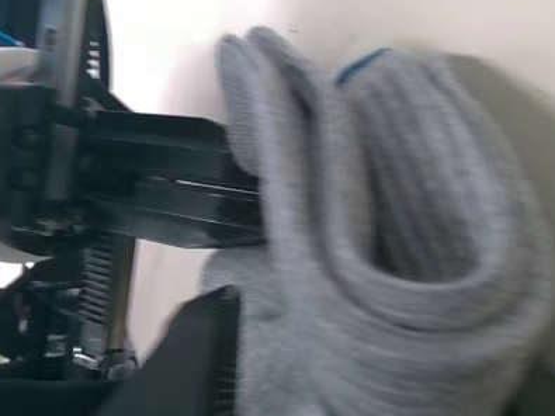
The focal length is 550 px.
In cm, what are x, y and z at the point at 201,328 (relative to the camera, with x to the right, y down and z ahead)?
(-1.0, 1.6, 7.4)

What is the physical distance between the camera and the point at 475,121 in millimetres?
80

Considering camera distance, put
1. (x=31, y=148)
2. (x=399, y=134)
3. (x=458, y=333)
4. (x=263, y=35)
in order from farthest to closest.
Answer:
(x=31, y=148) > (x=263, y=35) > (x=399, y=134) > (x=458, y=333)

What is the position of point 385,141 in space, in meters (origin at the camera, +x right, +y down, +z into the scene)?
(0.016, -0.010, 0.081)

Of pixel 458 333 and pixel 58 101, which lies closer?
pixel 458 333

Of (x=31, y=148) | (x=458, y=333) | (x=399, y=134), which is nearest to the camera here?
(x=458, y=333)

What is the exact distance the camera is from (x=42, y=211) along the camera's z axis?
0.462 feet

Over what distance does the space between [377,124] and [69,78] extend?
90mm

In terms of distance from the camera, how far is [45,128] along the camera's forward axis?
13.8cm

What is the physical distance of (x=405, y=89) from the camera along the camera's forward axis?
0.09 meters

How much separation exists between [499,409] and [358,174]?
0.113 feet

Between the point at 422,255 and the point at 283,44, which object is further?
the point at 283,44

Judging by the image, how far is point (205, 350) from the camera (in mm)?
69

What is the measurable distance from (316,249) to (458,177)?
2.2cm

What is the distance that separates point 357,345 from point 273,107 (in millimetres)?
45

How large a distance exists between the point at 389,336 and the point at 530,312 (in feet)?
0.06

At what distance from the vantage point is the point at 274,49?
4.05 inches

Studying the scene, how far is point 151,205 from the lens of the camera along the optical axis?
0.14m

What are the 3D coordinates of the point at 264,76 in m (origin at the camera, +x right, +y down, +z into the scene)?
(-0.002, -0.023, 0.096)

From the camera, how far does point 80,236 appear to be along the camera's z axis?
0.504ft

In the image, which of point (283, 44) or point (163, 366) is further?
point (283, 44)

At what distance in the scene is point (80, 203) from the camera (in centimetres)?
14.6

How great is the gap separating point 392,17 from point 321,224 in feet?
0.23
